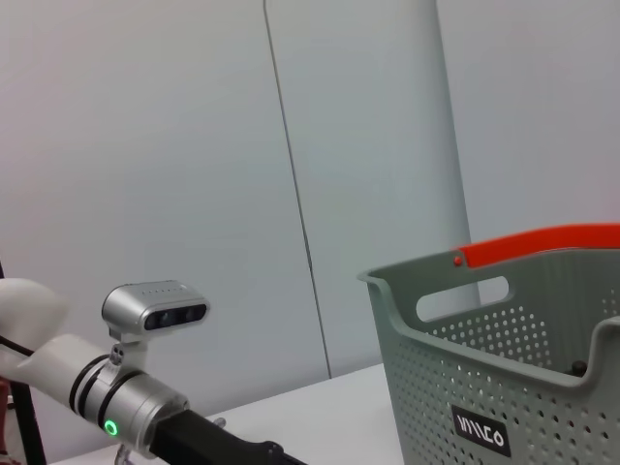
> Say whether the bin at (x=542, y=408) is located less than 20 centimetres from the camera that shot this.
no
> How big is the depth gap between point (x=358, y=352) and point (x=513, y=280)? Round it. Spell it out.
twenty-nine centimetres
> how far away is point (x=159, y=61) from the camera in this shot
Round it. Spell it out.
seventy-seven centimetres
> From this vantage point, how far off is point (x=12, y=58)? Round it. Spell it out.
seventy-one centimetres
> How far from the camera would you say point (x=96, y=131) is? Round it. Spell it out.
seventy-five centimetres
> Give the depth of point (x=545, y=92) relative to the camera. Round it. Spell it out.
seventy-three centimetres
